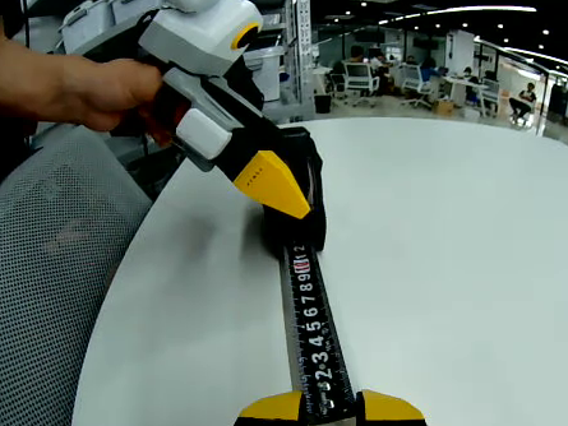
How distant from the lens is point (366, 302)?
6.32 inches

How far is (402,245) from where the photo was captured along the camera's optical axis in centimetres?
20.1

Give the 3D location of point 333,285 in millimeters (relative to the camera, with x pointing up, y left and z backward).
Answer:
(-49, -34, -177)

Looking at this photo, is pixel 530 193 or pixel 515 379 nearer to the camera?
pixel 515 379

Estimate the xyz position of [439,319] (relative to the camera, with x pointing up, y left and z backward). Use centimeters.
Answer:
(-6.5, -9.7, -13.9)

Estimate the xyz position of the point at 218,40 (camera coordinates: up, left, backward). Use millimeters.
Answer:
(114, 47, -148)

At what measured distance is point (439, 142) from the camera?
424 mm

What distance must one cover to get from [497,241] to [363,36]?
5.733m

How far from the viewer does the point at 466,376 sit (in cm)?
10.3

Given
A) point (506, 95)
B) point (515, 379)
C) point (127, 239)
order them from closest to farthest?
point (515, 379) < point (127, 239) < point (506, 95)

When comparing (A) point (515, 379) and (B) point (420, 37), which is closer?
(A) point (515, 379)

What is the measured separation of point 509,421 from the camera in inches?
2.78

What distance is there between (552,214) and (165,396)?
43.3 cm

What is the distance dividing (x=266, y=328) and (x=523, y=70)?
606.3 centimetres

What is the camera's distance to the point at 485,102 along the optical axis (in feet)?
11.759

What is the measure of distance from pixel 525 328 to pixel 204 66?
286mm

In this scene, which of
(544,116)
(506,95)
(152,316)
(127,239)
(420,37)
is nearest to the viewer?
(152,316)

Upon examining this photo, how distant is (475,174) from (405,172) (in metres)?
0.112

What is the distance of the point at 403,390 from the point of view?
0.107 metres

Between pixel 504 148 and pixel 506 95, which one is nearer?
pixel 504 148

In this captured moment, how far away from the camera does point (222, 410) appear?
11.3 cm

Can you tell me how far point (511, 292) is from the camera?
0.141 meters

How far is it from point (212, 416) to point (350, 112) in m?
3.928
